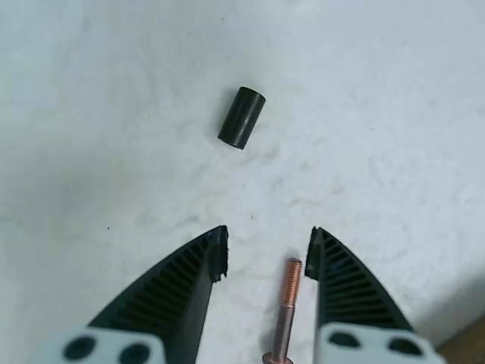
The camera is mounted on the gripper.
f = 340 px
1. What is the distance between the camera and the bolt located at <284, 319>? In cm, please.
21.8 cm
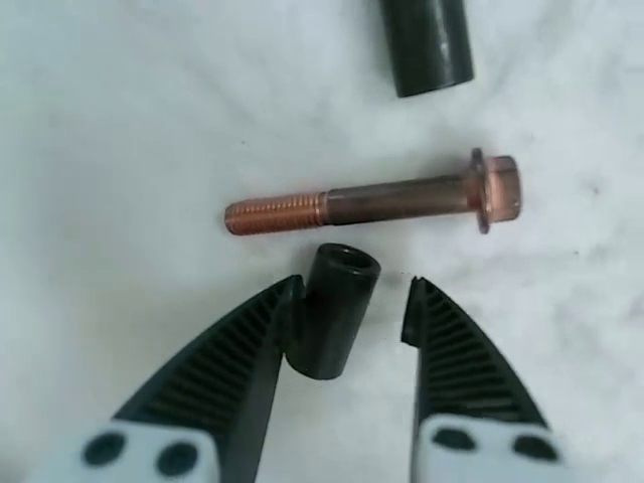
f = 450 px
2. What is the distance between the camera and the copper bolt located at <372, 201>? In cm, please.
12.1 cm
